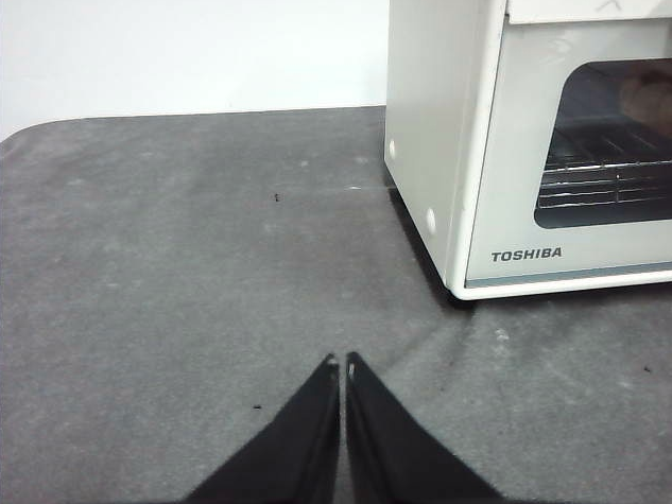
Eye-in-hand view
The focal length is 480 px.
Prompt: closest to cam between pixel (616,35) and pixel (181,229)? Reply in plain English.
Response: Between pixel (616,35) and pixel (181,229), the one closer to the camera is pixel (616,35).

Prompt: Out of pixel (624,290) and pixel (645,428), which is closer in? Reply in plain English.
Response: Between pixel (624,290) and pixel (645,428), the one more in the foreground is pixel (645,428).

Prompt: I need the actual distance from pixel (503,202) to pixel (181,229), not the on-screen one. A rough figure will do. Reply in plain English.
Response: The Euclidean distance from pixel (503,202) to pixel (181,229) measures 275 mm.

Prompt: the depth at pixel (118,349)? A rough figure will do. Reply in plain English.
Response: In this image, the depth of pixel (118,349) is roughly 296 mm.

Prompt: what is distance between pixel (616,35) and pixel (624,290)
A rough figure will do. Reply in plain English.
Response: A straight line from pixel (616,35) to pixel (624,290) would be 188 mm long.

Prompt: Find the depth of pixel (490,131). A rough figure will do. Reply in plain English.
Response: In this image, the depth of pixel (490,131) is roughly 230 mm.

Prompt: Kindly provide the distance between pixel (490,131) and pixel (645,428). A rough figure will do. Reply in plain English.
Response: The straight-line distance between pixel (490,131) and pixel (645,428) is 167 mm.

